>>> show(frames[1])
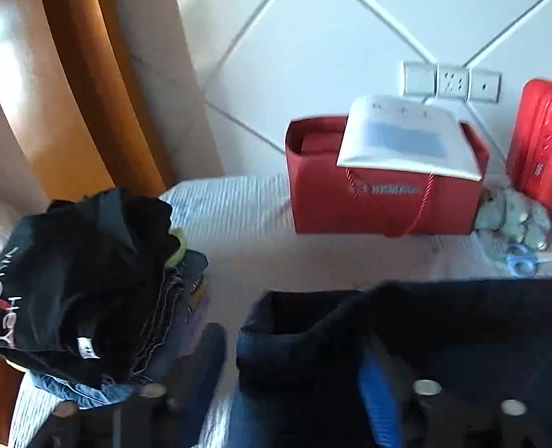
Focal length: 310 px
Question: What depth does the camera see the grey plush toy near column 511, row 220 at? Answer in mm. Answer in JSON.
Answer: {"estimate_mm": 382}

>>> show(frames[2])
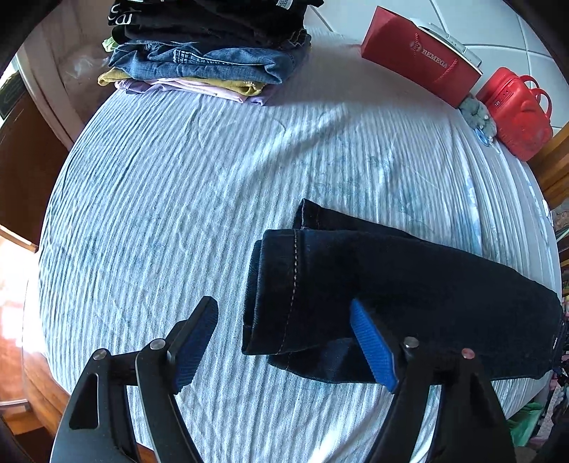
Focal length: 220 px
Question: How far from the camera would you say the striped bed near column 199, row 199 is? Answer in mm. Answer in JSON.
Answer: {"estimate_mm": 201}

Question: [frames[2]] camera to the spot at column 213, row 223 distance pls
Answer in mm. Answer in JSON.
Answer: {"estimate_mm": 196}

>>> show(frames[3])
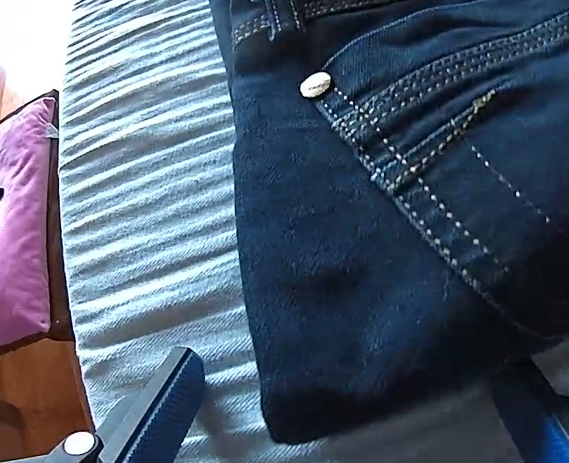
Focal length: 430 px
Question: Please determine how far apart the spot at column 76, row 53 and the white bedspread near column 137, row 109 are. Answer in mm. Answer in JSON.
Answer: {"estimate_mm": 68}

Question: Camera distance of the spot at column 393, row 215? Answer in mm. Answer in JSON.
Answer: {"estimate_mm": 93}

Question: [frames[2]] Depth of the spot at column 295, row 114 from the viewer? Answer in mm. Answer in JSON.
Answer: {"estimate_mm": 253}

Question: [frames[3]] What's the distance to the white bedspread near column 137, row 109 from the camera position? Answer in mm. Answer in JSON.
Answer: {"estimate_mm": 157}

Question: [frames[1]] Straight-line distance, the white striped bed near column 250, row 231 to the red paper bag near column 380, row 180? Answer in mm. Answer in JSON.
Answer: {"estimate_mm": 231}

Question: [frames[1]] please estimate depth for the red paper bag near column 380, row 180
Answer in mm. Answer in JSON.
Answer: {"estimate_mm": 388}

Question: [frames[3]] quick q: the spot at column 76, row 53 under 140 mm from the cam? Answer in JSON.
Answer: {"estimate": false}

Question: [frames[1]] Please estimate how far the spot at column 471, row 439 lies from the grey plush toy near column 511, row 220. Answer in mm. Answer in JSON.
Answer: {"estimate_mm": 464}

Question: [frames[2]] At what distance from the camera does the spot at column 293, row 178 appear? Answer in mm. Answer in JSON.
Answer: {"estimate_mm": 220}

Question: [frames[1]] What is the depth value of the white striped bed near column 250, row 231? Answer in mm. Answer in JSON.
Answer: {"estimate_mm": 517}

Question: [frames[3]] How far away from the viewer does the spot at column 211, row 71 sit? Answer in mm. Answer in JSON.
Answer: {"estimate_mm": 162}

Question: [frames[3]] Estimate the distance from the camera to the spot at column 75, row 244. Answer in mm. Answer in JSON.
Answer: {"estimate_mm": 132}

